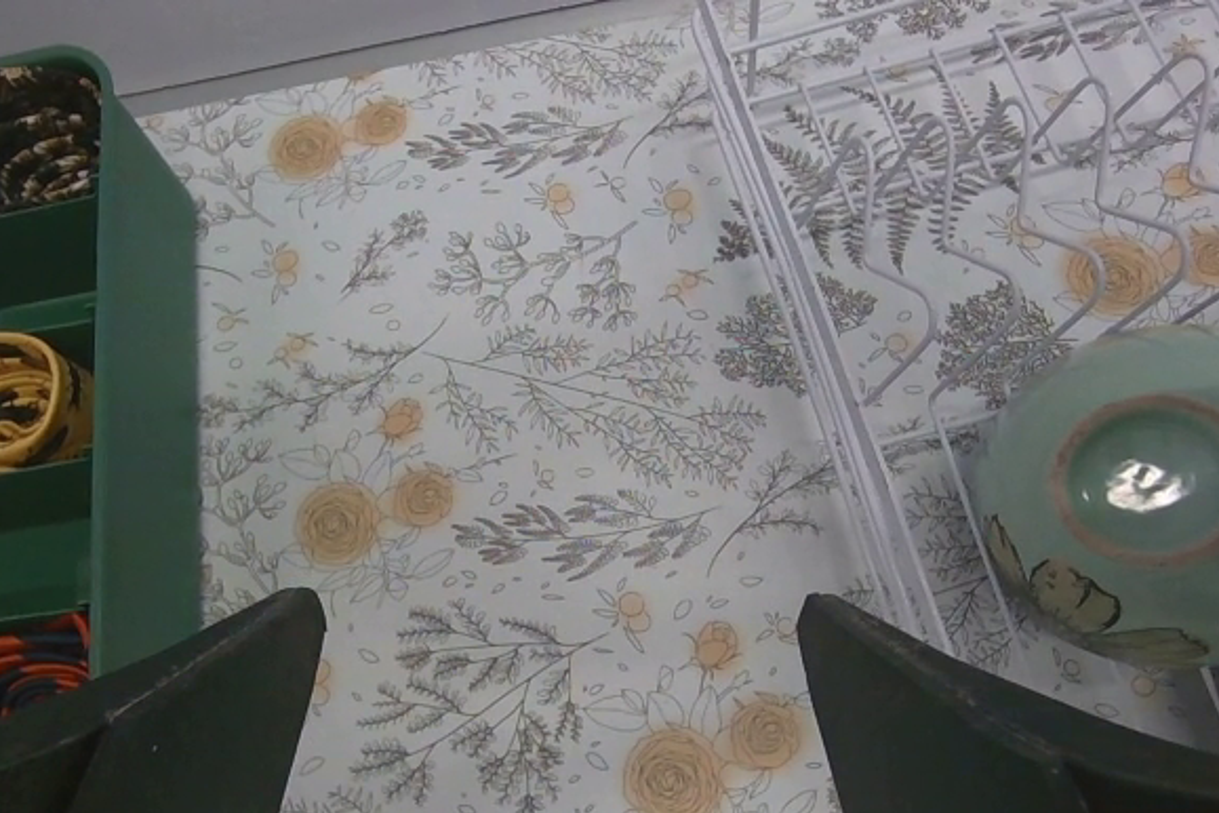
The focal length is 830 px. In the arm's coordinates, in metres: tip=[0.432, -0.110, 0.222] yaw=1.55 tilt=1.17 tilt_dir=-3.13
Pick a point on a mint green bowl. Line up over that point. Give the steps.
Mint green bowl: pixel (1114, 472)
Spot straight below the gripper: (605, 696)
Error right in the image ≈ 0.161 m
Error up in the image ≈ 0.059 m
Image right, in the arm's axes = (cos(yaw), sin(yaw)) = (cos(1.55), sin(1.55)) = (0.021, 1.000)
Image up, in the arm's axes = (-sin(yaw), cos(yaw)) = (-1.000, 0.021)
Move = error right * image right + error up * image up = 0.161 * (0.021, 1.000) + 0.059 * (-1.000, 0.021) = (-0.056, 0.162) m
Target = tip + move = (0.432, -0.110) + (-0.056, 0.162) = (0.376, 0.052) m
Length of the move = sqrt((-0.056)^2 + 0.162^2) = 0.171 m
Already lined up (within 0.02 m)? 0.171 >= 0.02, so no
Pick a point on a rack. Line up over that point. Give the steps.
Rack: pixel (866, 159)
Spot straight below the gripper: (605, 696)
Error right in the image ≈ 0.124 m
Error up in the image ≈ 0.243 m
Image right, in the arm's axes = (cos(yaw), sin(yaw)) = (cos(1.55), sin(1.55)) = (0.021, 1.000)
Image up, in the arm's axes = (-sin(yaw), cos(yaw)) = (-1.000, 0.021)
Move = error right * image right + error up * image up = 0.124 * (0.021, 1.000) + 0.243 * (-1.000, 0.021) = (-0.240, 0.129) m
Target = tip + move = (0.432, -0.110) + (-0.240, 0.129) = (0.192, 0.019) m
Length of the move = sqrt((-0.240)^2 + 0.129^2) = 0.272 m
Already lined up (within 0.02 m)? 0.272 >= 0.02, so no
